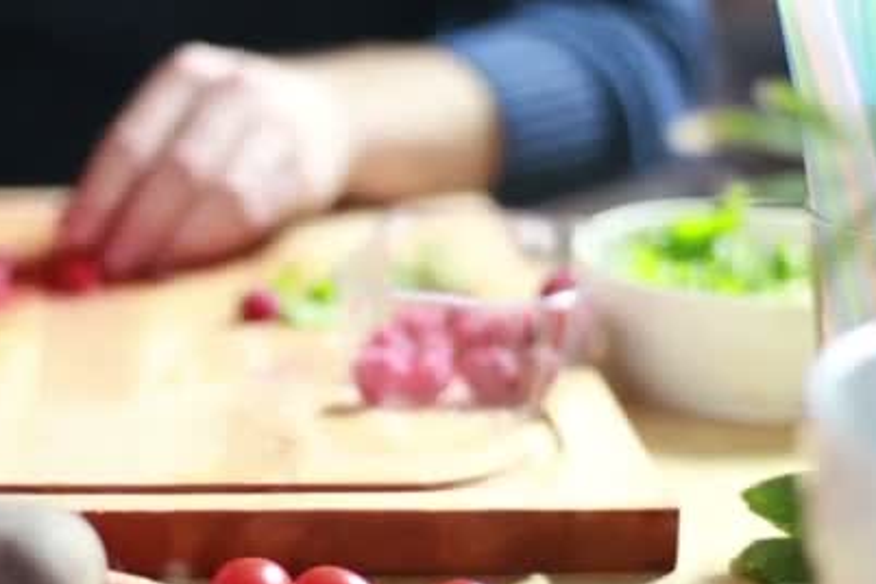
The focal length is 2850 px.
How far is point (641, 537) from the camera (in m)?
1.114
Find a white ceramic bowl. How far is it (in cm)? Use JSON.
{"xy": [698, 323], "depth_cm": 127.0}
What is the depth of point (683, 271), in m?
1.315
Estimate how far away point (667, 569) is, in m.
1.111
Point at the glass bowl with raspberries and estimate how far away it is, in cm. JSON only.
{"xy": [463, 308], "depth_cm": 128.7}
